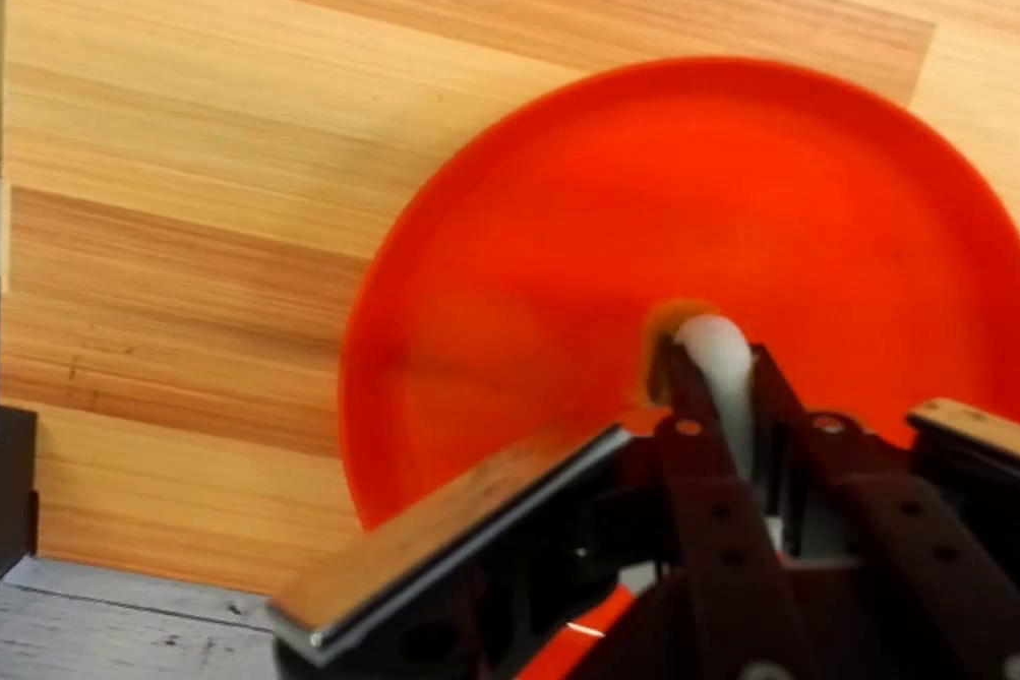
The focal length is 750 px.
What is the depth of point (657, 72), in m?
0.177
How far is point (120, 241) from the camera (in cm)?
19.7
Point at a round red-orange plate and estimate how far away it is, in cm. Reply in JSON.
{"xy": [717, 180], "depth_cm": 19.5}
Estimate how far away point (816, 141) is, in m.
0.188
